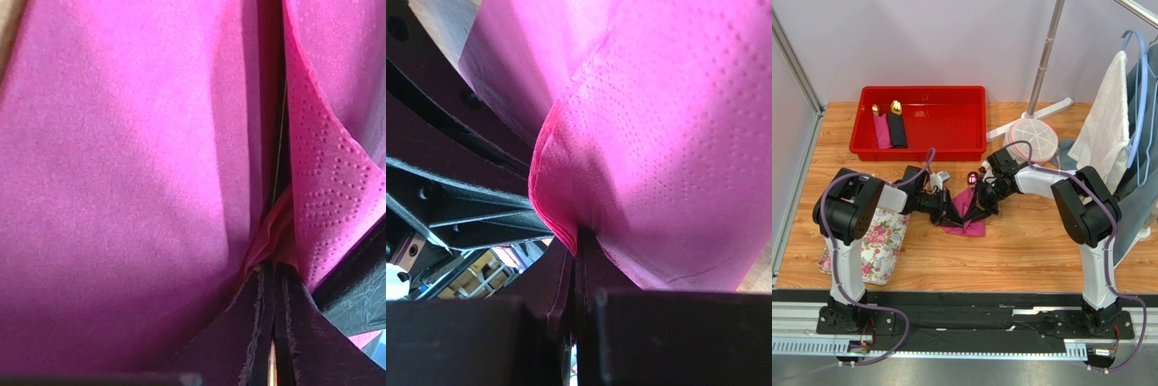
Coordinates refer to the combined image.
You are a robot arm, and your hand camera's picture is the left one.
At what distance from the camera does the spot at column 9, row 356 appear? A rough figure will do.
About 76 millimeters.
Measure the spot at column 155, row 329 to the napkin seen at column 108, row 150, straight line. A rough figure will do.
About 44 millimeters.
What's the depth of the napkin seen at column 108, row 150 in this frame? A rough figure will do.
About 77 millimeters.
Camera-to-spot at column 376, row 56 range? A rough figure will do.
About 126 millimeters.
